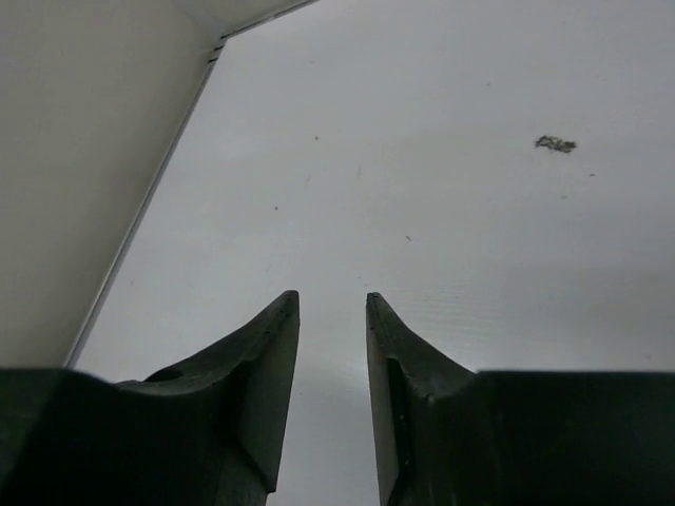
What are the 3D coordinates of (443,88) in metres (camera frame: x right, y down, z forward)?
(0.092, -0.155, 0.394)

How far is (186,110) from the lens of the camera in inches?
29.48

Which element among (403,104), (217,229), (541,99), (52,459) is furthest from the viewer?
(217,229)

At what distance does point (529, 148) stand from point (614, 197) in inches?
2.90

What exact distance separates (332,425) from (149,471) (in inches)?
11.32

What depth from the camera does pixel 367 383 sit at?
0.07 meters

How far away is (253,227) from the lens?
457mm

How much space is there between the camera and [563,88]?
324 millimetres

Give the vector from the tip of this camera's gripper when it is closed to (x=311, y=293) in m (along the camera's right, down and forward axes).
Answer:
(-0.026, 0.020, 0.223)

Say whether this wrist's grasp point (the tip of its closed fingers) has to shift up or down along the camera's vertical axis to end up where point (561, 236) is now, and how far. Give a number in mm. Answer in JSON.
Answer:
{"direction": "up", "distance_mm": 28}

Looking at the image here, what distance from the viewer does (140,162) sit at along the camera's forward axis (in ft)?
2.25

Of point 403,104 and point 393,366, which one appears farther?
point 403,104

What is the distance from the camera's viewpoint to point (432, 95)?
1.303 ft

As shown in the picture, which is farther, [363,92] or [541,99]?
[363,92]

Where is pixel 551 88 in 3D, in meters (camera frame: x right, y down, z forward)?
(0.164, -0.130, 0.330)

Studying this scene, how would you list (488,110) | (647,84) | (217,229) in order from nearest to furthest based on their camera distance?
(647,84), (488,110), (217,229)

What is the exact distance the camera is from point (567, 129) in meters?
0.31

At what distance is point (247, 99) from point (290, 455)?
57.0cm

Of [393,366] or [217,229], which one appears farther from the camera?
[217,229]

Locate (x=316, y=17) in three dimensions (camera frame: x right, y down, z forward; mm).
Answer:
(-43, -333, 589)

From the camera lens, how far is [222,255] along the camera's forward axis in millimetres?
465

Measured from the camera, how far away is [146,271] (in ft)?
1.76

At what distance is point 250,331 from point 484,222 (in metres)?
0.25

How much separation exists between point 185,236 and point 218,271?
101 millimetres

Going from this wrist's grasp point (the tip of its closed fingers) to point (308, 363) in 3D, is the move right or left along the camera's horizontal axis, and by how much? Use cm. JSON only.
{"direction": "left", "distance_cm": 2.6}

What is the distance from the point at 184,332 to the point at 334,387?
0.21m

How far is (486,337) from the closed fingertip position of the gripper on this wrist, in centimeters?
16.4
